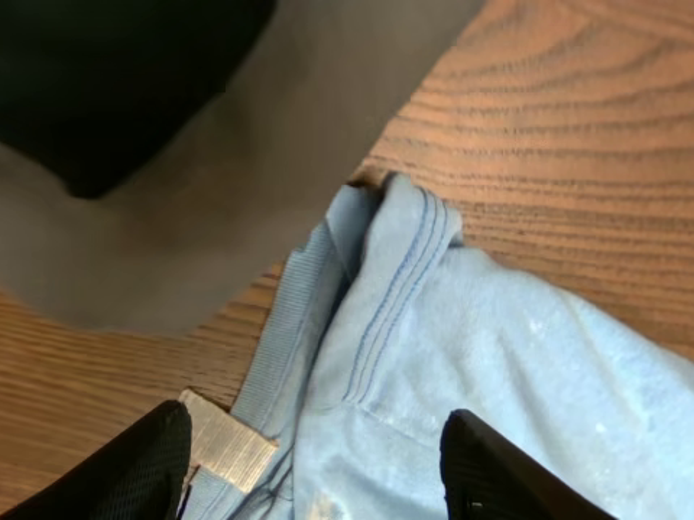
Give me the depth of the spot at pixel (x=337, y=351). Use m. Leave out the unit. 0.192
What's farther from the viewpoint: the spot at pixel (x=104, y=188) or the spot at pixel (x=502, y=223)? spot at pixel (x=502, y=223)
Along the viewing direction, how far away is the spot at pixel (x=683, y=48)? Use m. Leave out the unit. 0.194
